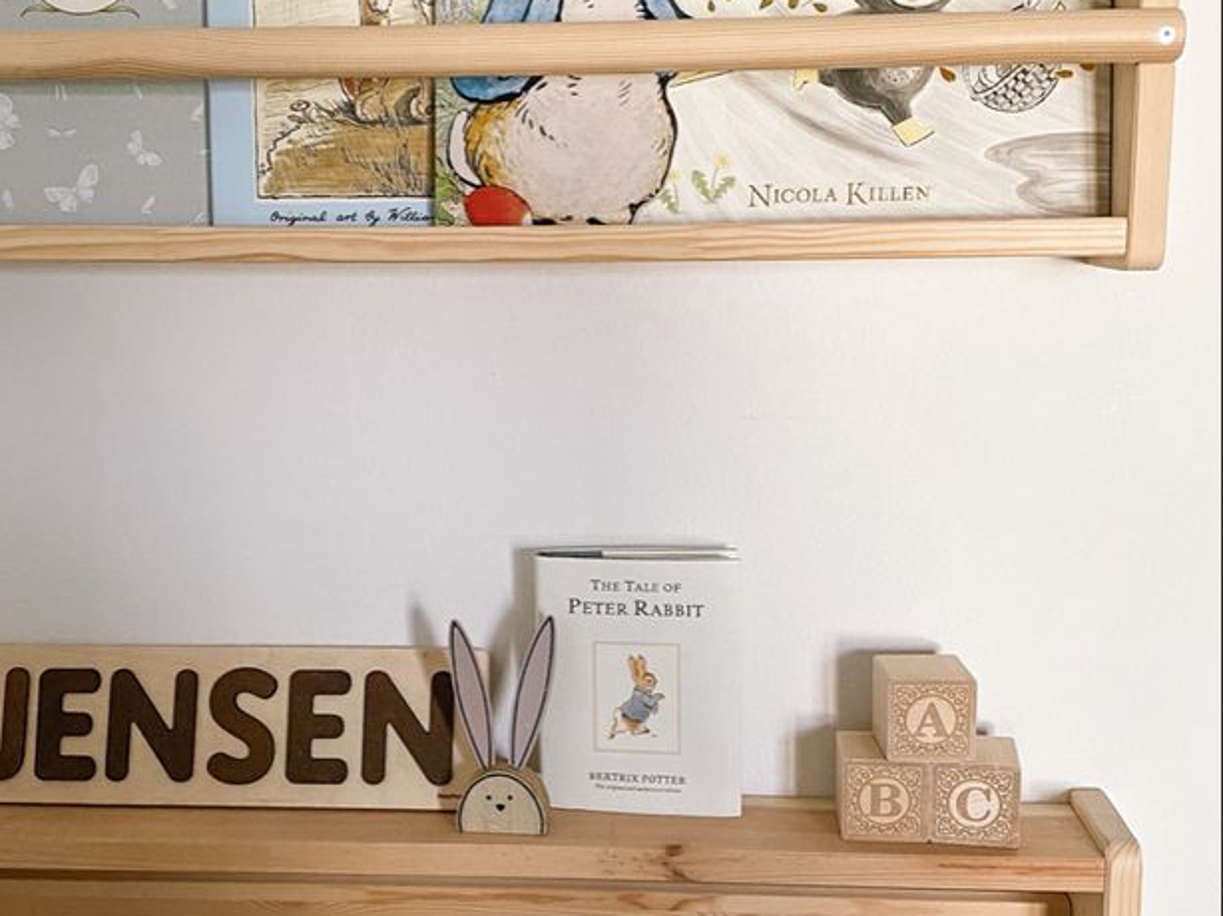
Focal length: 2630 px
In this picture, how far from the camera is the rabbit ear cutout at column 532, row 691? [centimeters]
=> It's about 128.7 cm away.
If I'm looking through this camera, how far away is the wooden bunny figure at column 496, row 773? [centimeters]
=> Around 128.1 cm.
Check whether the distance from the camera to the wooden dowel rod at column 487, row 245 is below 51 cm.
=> No
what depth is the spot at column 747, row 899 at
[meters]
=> 1.298 m.
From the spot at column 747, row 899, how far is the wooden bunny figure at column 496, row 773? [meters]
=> approx 0.140 m
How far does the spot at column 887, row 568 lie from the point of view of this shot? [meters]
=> About 1.311 m from the camera.
